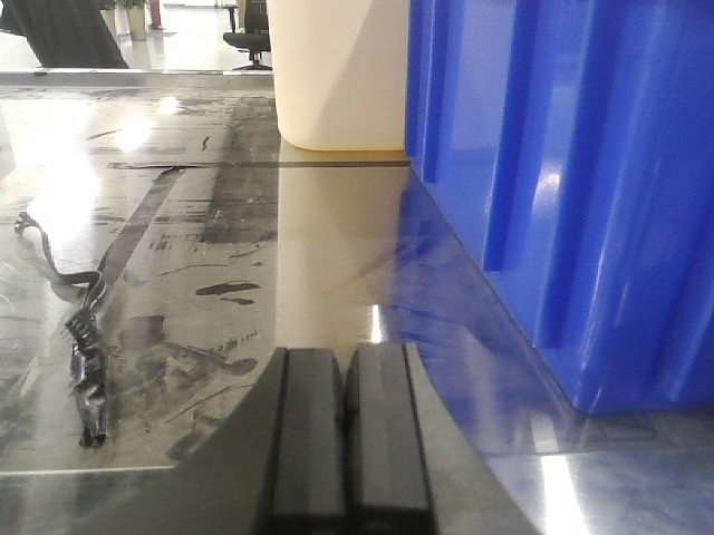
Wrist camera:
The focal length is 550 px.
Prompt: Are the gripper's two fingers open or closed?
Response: The gripper's fingers look closed, or very nearly so.

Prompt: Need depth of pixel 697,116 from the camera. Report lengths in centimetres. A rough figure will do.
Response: By my estimate, pixel 697,116 is 16 centimeters from the camera.

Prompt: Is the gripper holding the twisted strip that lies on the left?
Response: No, the twisted strip is lying on the surface away from the gripper.

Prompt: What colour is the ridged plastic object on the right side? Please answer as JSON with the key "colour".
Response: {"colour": "blue"}

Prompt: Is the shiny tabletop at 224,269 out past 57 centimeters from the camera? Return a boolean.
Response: false

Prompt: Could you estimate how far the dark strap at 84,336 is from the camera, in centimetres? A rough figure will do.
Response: In this image, the depth of the dark strap at 84,336 is roughly 25 centimeters.

